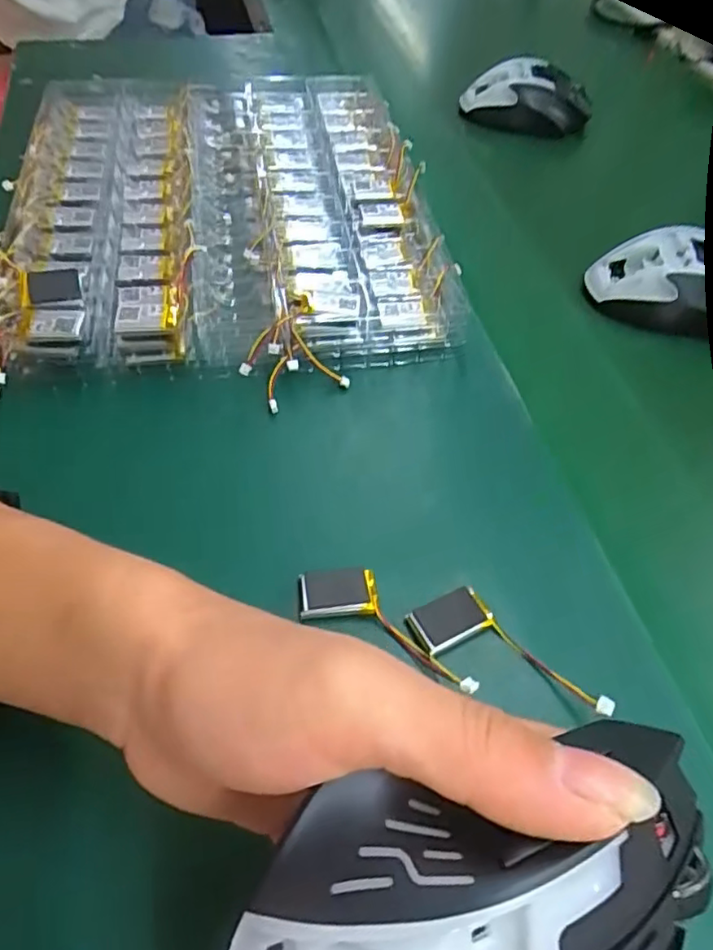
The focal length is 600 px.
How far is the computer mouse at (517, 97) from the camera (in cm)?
55.6
